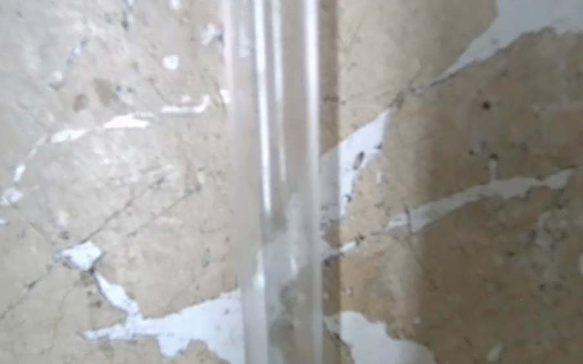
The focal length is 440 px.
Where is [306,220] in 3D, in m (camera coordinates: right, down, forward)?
(0.003, 0.007, 0.083)

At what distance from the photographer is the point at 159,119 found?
0.254 ft

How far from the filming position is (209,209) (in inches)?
3.24

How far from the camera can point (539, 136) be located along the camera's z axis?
80 millimetres

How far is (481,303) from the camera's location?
89mm

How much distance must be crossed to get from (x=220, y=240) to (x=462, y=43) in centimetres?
5.4

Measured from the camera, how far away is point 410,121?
0.079 m

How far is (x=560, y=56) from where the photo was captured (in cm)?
7.6

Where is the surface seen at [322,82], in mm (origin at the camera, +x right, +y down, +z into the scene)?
(5, -16, 76)

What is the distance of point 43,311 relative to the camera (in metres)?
0.088

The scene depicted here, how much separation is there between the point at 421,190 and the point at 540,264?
0.029 metres

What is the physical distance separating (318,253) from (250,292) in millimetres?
15

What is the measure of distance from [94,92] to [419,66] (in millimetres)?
56

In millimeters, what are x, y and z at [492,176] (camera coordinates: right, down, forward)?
(37, -1, 82)

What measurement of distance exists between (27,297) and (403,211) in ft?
0.249

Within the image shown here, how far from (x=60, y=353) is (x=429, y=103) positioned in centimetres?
8.7

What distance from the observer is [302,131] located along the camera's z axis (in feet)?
0.257

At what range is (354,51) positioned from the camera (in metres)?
0.075
